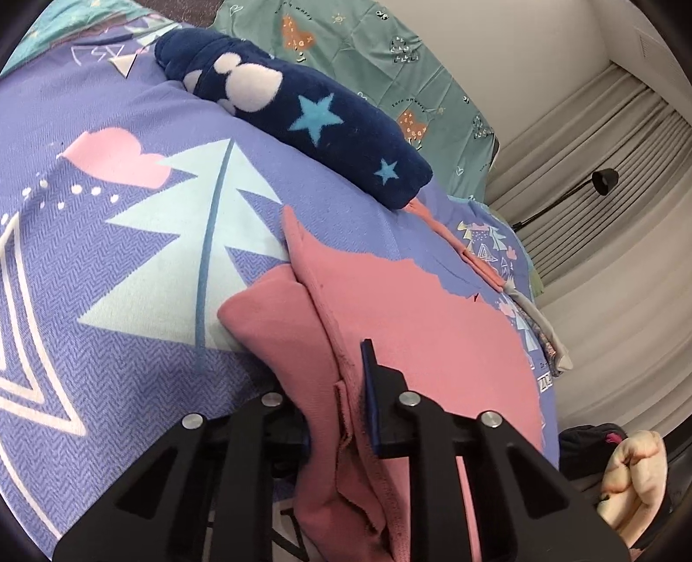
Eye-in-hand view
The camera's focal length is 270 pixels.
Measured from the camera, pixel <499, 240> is 0.87 meters away.
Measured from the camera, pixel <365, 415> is 0.09 meters away.
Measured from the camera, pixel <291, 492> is 0.08 meters away.
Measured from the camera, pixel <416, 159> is 0.27 meters away.
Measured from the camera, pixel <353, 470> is 0.08 meters away.
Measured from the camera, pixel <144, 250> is 0.09 meters away.
